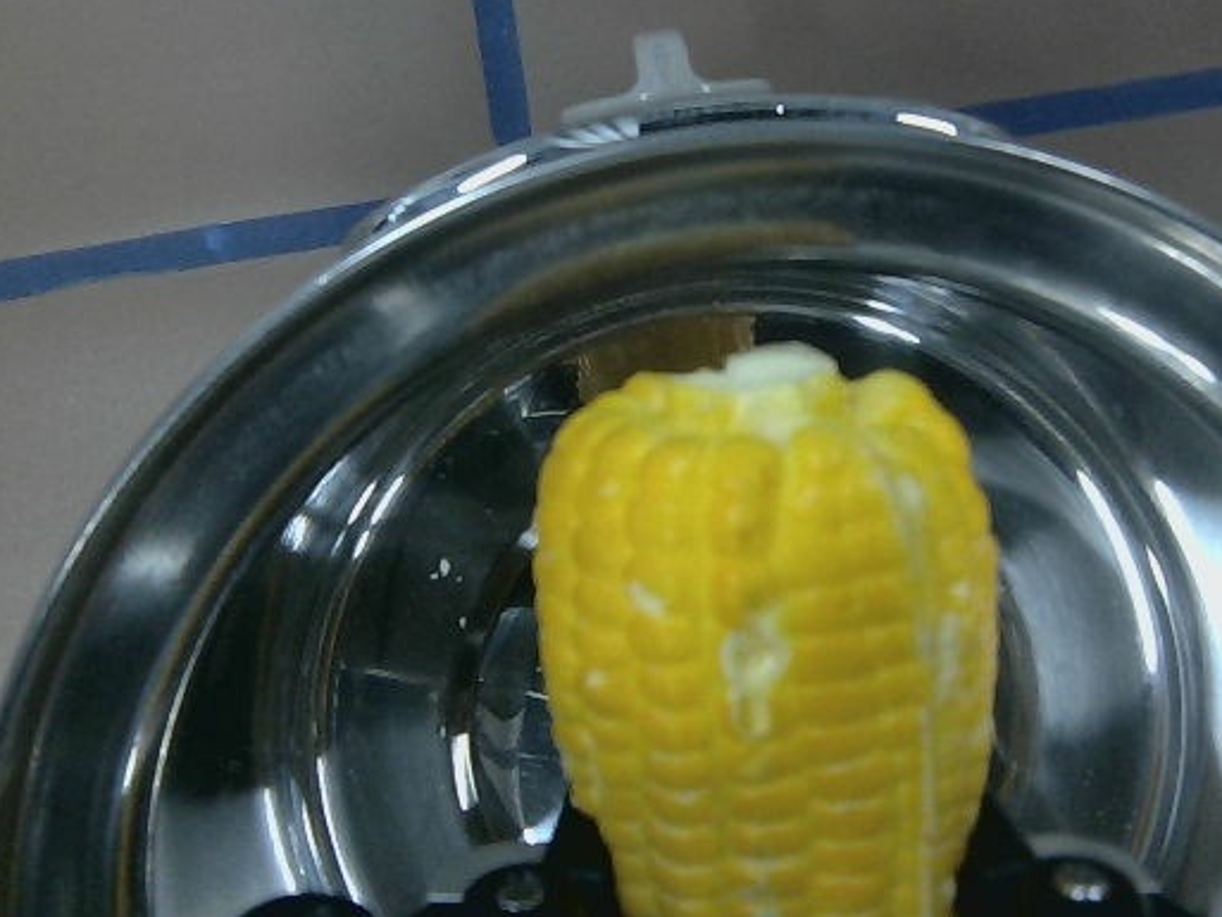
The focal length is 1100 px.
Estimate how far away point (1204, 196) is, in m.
0.289
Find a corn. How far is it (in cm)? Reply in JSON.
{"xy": [765, 553], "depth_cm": 10.2}
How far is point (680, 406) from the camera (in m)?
0.113
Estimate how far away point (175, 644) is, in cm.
16.3
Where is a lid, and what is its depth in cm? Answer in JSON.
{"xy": [275, 696], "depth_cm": 21.3}
